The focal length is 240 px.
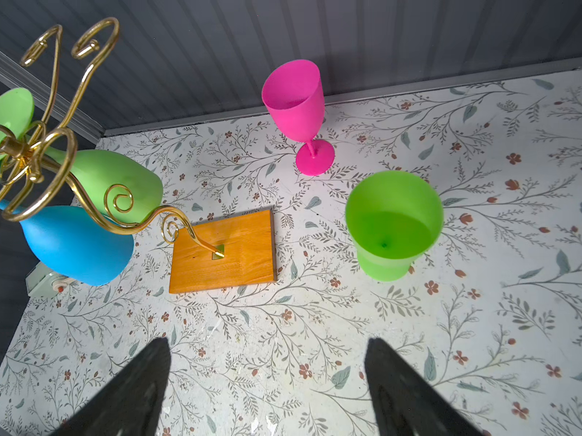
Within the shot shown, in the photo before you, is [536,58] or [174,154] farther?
[174,154]

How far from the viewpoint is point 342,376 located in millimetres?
347

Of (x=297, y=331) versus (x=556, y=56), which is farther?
(x=556, y=56)

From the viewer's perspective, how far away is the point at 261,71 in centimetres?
50.7

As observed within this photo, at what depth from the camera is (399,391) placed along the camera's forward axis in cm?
7.6

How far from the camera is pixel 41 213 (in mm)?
244

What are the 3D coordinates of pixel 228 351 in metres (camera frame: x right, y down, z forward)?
(-0.105, 0.207, 0.400)

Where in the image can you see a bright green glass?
(393, 226)

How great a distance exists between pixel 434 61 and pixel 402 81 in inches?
2.28

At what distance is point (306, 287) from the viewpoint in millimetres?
400

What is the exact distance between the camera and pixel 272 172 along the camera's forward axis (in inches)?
19.49

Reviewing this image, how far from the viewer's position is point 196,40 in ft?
1.487

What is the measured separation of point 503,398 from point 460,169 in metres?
0.275

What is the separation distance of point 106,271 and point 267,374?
0.265 meters

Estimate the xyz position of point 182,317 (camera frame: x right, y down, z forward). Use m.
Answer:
(-0.205, 0.175, 0.443)

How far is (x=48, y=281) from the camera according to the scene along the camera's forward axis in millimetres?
512

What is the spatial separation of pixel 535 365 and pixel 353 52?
0.486 meters

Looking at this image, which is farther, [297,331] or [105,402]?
[297,331]
